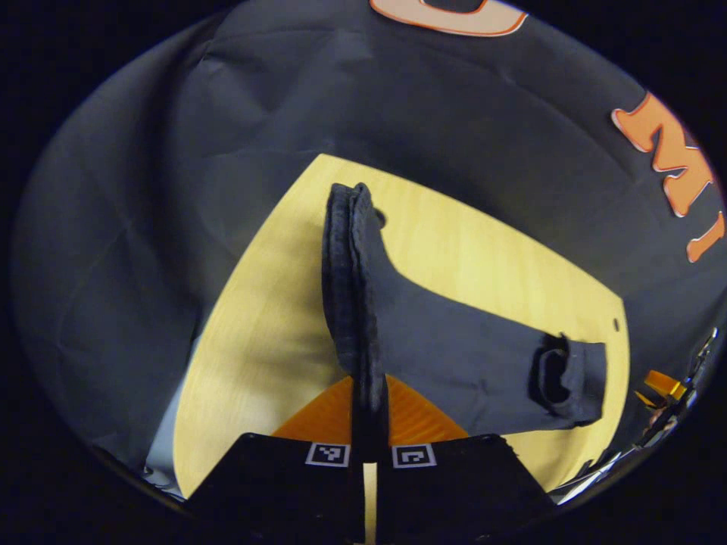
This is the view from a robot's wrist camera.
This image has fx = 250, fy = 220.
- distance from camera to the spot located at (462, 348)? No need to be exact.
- 33 centimetres
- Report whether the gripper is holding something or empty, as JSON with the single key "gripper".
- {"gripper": "holding something"}
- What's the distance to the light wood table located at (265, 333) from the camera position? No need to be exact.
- 29 centimetres
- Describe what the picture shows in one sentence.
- A wide-angle view shows a gripper with orange fingers pinching a dark fabric item over a light wooden tabletop, with black cloth bearing orange lettering around it.
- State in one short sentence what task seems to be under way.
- The gripper seems to be folding or moving a dark piece of fabric on a table.
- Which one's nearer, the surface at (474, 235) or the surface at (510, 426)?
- the surface at (510, 426)
